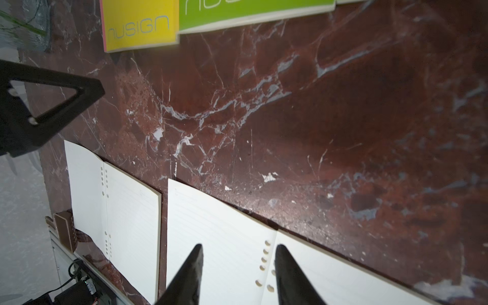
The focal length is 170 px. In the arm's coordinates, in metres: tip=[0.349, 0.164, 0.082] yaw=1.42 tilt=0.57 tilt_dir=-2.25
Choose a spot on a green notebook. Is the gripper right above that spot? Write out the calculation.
Green notebook: pixel (204, 15)
Spot straight below the gripper: (279, 197)
Error right in the image ≈ -0.073 m
Error up in the image ≈ 0.153 m
Image right, in the arm's axes = (cos(yaw), sin(yaw)) = (cos(1.42), sin(1.42)) = (0.150, 0.989)
Image up, in the arm's axes = (-sin(yaw), cos(yaw)) = (-0.989, 0.150)
Move = error right · image right + error up · image up = -0.073 · (0.150, 0.989) + 0.153 · (-0.989, 0.150) = (-0.162, -0.049) m
Goal = tip + move = (0.349, 0.164) + (-0.162, -0.049) = (0.187, 0.115) m
Length of the move = √((-0.162)² + (-0.049)²) = 0.169 m
Lined up (within 0.02 m)? 0.169 ≥ 0.02, so no
